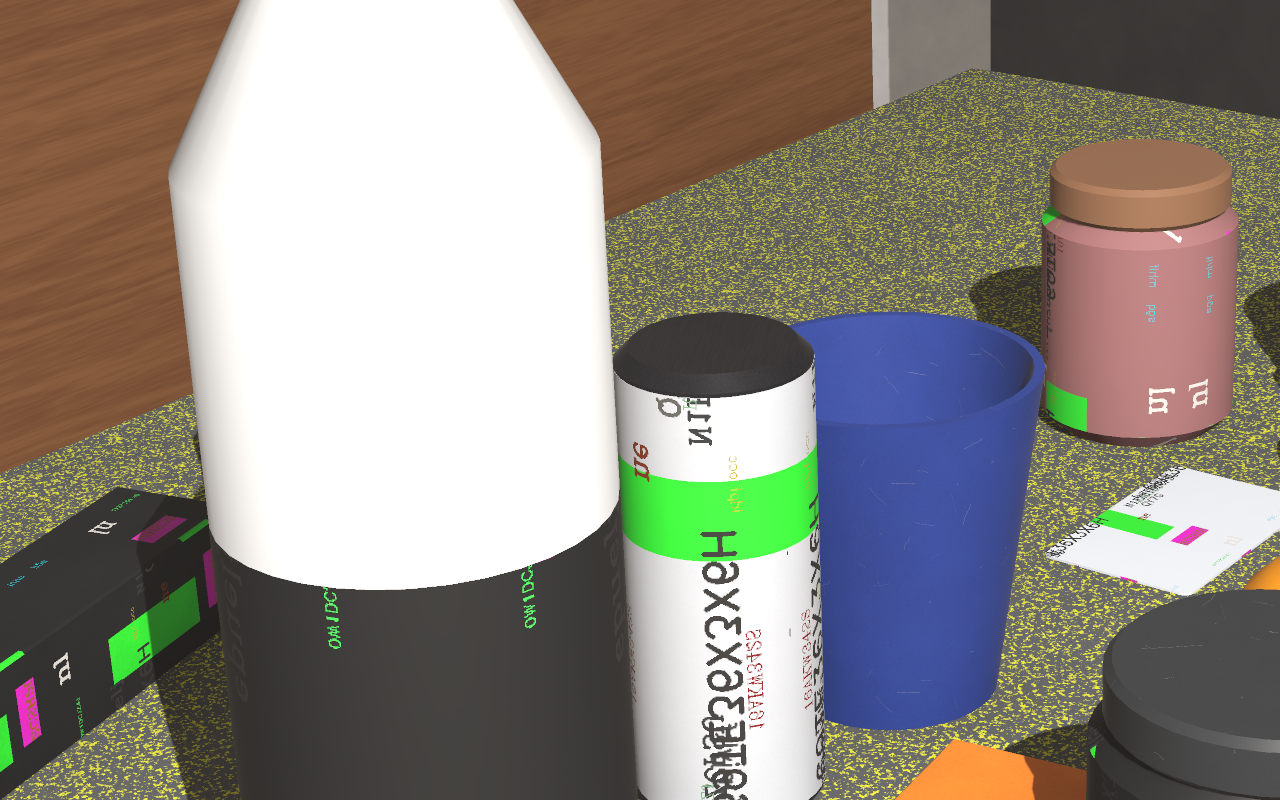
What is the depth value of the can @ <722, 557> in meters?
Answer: 0.741
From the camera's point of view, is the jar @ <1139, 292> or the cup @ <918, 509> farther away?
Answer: jar
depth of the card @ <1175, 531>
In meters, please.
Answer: 0.936
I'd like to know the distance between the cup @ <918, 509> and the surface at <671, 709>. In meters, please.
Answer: 0.090
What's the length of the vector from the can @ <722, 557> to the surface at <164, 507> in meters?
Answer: 0.235
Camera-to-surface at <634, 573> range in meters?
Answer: 0.758
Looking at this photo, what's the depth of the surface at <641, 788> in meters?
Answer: 0.786
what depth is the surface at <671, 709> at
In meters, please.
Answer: 0.763
